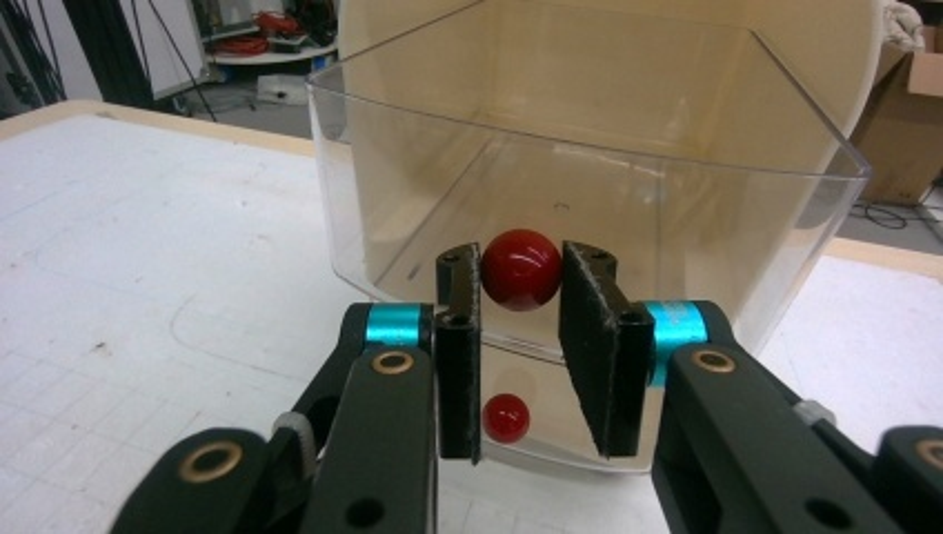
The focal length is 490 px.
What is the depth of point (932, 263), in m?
0.373
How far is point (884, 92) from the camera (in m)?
1.654
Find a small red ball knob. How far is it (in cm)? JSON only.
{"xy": [521, 263], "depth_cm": 11.6}
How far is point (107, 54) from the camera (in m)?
1.072
